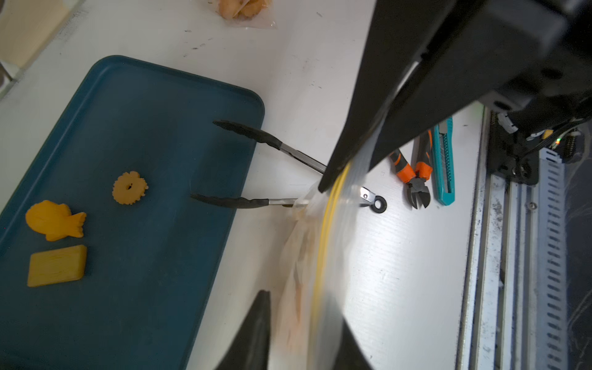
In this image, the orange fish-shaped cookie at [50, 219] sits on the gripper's left.
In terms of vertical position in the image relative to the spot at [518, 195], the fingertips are further down.
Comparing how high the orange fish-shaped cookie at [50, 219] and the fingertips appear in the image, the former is higher.
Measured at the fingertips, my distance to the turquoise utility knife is 31.6 cm.
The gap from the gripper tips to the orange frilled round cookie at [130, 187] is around 28.5 cm.
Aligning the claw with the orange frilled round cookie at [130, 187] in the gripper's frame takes 21.8 cm to the left and 3.8 cm down.
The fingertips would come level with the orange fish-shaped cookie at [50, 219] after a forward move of 13.9 cm.
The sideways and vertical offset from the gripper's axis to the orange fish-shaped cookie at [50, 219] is 29.2 cm to the left and 5.7 cm down.
